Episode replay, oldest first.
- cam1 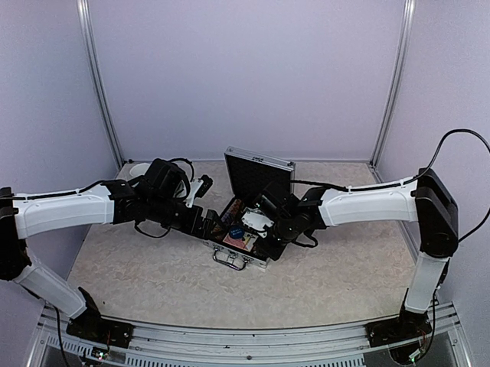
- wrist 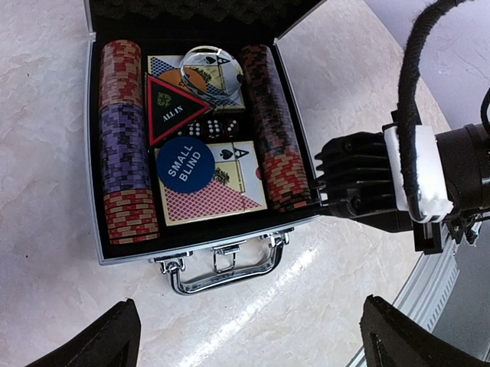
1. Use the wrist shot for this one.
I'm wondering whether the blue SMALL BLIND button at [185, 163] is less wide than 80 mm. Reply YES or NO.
YES.
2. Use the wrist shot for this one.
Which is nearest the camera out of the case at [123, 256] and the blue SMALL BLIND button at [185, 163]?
Of the two, the case at [123, 256] and the blue SMALL BLIND button at [185, 163], the one nearest the camera is the case.
